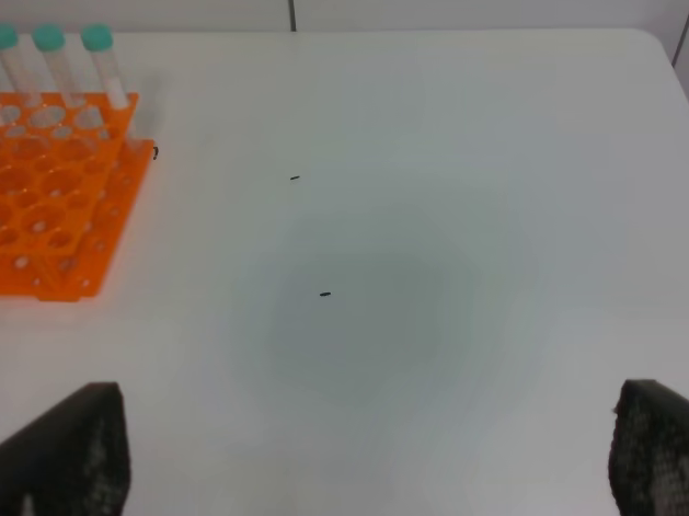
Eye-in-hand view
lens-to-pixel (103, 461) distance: 110 mm.
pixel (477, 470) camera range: 388 mm.
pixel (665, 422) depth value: 101 mm.
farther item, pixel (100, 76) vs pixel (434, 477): Pixel (100, 76).
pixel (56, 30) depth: 495 mm.
